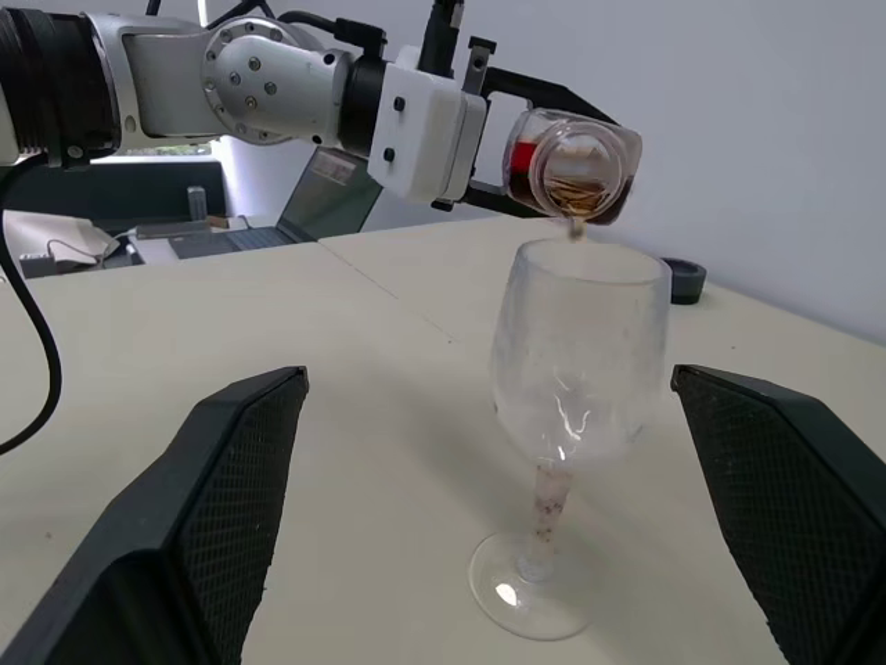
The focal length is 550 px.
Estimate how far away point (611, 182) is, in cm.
20.7
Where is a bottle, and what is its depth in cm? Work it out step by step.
Location: (546, 158)
Edges: (551, 215), (585, 118)
Apparent size = sqrt((585 - 551)^2 + (215 - 118)^2) = 103 px
Actual size ≈ 3.7 cm
Distance = focal length * actual size / apparent size = 550 * 3.7 / 103 = 19.8 cm
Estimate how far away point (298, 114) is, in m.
0.257
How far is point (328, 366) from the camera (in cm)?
45.8
